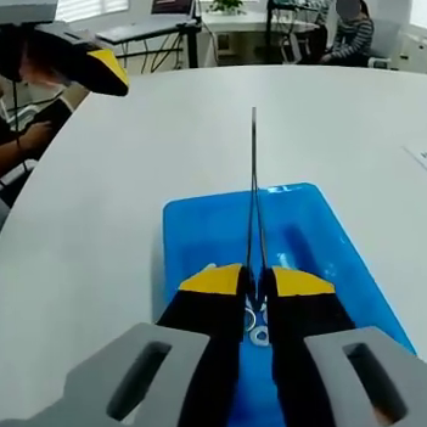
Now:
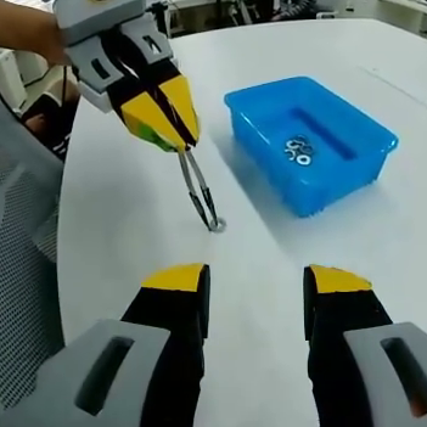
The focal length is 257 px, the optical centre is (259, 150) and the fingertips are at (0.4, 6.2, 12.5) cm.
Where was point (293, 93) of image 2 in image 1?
[292, 205]
